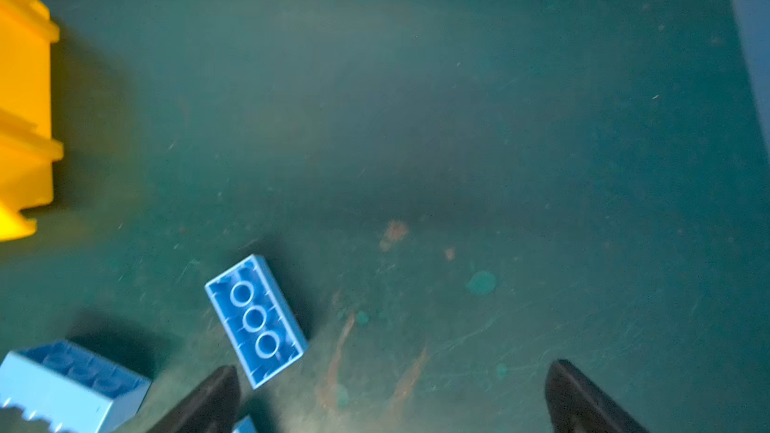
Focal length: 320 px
If the gripper moved sideways into the upturned blue brick at (256, 322), which side of the gripper, left or right, would trail behind the contact, as the camera sees it? Format: JSON Answer: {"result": "right"}
Suppose the pale blue brick at (65, 389) gets packed so it sits right over the upturned blue brick at (256, 322). In the photo, does the pale blue brick at (65, 389) move right or left? Format: JSON Answer: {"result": "right"}
Suppose the arm on whichever side of the frame is closer handles the pale blue brick at (65, 389). Is that the left-side arm? Format: JSON Answer: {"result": "yes"}
